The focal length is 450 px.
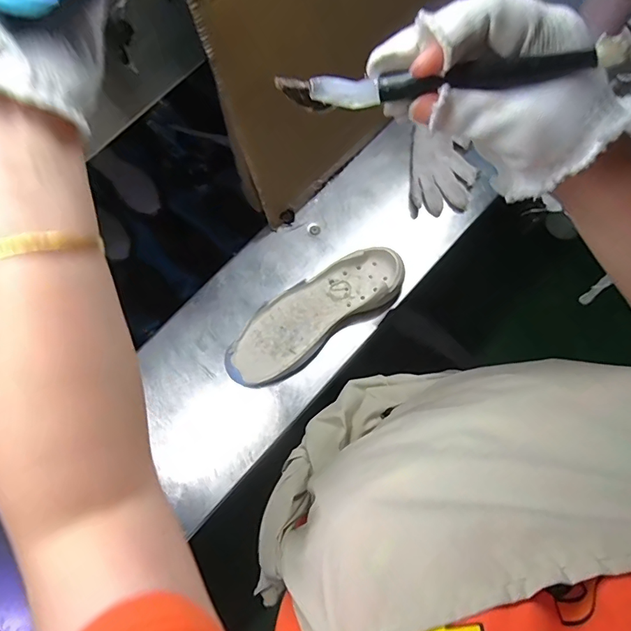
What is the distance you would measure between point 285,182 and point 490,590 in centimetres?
58.1

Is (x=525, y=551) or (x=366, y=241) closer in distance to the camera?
(x=525, y=551)

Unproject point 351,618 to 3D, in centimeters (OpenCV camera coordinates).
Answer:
(1.5, 12.5, 18.7)

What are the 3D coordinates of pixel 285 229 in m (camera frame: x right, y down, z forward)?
(-0.047, -0.134, 0.710)

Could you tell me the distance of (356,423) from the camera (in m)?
0.458

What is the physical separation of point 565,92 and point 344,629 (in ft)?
0.860

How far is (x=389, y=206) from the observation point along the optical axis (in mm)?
723

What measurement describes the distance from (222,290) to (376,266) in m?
0.233

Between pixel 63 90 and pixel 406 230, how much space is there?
561 millimetres

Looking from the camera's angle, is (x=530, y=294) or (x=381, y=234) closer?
(x=530, y=294)

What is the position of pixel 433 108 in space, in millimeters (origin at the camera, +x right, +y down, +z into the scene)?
(59, -104, 226)

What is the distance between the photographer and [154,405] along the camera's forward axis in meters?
0.637

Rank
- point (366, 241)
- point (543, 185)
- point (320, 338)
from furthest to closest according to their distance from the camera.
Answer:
point (366, 241) > point (320, 338) > point (543, 185)

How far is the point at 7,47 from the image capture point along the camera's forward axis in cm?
21.2

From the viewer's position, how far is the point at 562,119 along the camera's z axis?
22.1 cm

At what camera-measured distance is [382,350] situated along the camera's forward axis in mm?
576

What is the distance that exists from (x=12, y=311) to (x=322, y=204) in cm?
56.2

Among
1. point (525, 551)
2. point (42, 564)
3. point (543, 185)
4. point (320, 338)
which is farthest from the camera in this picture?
point (320, 338)

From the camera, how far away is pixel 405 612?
0.571 ft

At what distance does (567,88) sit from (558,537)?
202 millimetres

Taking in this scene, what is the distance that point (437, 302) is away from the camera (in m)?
0.525

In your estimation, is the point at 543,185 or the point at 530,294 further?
the point at 530,294

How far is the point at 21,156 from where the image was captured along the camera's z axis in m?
0.218
